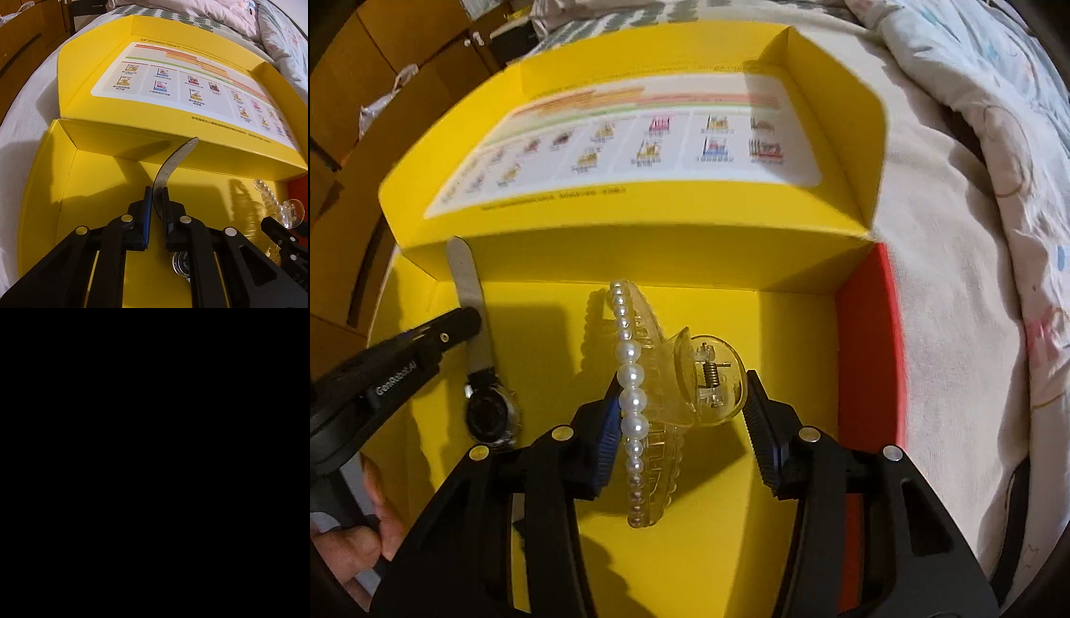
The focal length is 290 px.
Input: Work out how far the printed lid at column 642, row 142 is from the whole watch at column 493, row 412.
Output: 17.4 centimetres.
Input: So how far away from us is the whole watch at column 493, row 412 in this picture?
Output: 13.1 centimetres.
Input: What's the depth to the printed lid at column 642, row 142?
Output: 14.8 centimetres.
Input: Would the spot at pixel column 585, row 428 be farther from the viewpoint than the spot at pixel column 857, row 169?
Output: Nope.
Input: Please determine how far apart the spot at pixel column 857, row 169 and the spot at pixel column 579, row 458 are.
Output: 15.5 centimetres.
Input: What is the distance between the camera and the spot at pixel column 782, row 357?
Output: 14.0 centimetres.
